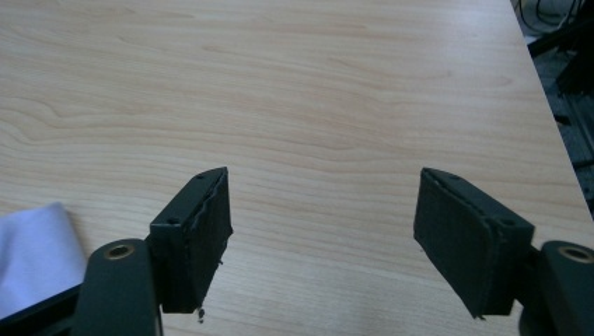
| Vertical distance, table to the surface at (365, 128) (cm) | 0.0 |
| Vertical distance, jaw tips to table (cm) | 5.4 |
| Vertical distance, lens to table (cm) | 14.8 |
